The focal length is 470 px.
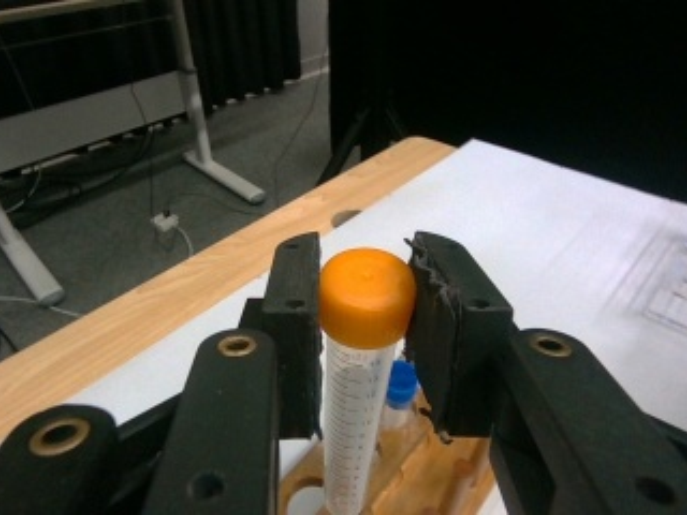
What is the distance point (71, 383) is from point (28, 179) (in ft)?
5.84

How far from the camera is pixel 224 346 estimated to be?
0.07 m

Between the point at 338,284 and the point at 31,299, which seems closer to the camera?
the point at 338,284

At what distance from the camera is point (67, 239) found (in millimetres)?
1517

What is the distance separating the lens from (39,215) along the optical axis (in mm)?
1627

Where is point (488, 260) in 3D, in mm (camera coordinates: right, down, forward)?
(140, 3, 460)

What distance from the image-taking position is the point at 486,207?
21.09 inches

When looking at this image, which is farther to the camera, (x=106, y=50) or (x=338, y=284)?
(x=106, y=50)

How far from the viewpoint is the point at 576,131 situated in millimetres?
1089

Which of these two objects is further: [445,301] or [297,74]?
[297,74]

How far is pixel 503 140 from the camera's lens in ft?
4.18

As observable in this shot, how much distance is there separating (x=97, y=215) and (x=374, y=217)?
1.45 metres

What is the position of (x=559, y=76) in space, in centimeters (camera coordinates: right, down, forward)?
(48.5, -40.9, 106.8)

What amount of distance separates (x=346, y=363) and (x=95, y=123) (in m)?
1.74

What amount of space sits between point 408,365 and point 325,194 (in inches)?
16.19

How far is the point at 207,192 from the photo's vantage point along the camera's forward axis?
174.9 cm

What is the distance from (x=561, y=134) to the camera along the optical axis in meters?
1.12

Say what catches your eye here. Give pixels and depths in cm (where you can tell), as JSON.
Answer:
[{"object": "orange cap", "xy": [366, 297], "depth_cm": 8.9}, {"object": "clear tube", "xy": [357, 415]}, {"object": "orange-capped tube", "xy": [361, 355], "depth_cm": 9.7}]
